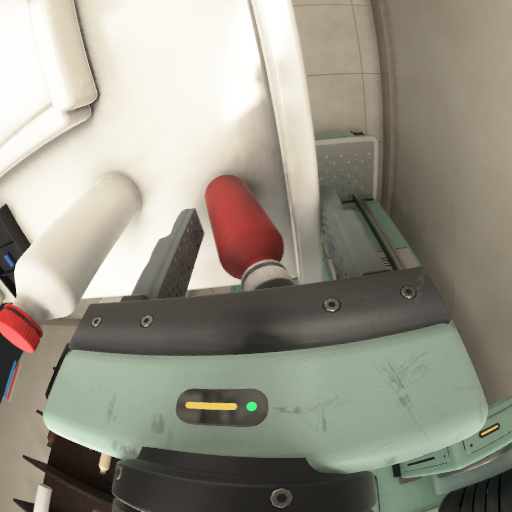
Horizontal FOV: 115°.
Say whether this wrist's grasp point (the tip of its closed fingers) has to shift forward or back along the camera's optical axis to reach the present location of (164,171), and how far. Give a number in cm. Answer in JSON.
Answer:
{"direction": "forward", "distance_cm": 2.4}

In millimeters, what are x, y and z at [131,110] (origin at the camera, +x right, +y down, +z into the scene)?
(-87, -101, 143)

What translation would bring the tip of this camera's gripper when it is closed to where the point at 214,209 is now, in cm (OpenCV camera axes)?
(-2.4, 0.1, -1.1)

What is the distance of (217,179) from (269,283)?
0.336ft

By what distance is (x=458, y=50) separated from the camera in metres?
0.325

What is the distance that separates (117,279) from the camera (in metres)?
0.250

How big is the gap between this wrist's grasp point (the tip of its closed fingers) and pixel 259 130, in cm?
5.7

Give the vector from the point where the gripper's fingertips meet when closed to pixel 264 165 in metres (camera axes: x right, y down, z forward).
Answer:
(0.005, -0.037, 0.021)

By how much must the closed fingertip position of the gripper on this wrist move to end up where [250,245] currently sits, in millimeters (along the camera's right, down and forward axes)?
(-3, 22, -42)

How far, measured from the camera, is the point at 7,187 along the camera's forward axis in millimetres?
171

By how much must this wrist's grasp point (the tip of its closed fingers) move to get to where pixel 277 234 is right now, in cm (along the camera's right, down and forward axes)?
(0.9, 1.7, -3.5)

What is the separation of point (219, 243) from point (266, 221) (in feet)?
0.079

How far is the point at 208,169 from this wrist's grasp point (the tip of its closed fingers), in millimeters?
55

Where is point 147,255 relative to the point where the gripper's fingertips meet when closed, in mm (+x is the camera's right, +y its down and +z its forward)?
(-103, 26, 76)

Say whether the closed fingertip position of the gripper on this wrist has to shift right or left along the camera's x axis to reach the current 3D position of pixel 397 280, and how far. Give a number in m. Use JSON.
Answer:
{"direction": "right", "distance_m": 0.037}

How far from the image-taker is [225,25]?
0.358 ft

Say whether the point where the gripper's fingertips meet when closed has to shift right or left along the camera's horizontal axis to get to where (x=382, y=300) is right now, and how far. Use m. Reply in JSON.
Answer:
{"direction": "right", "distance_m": 0.031}

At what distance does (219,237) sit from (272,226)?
0.083ft

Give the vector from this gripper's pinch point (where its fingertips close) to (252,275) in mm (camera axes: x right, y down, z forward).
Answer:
(-2, 34, -55)

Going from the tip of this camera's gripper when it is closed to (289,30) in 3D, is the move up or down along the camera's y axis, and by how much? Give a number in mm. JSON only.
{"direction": "up", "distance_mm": 62}
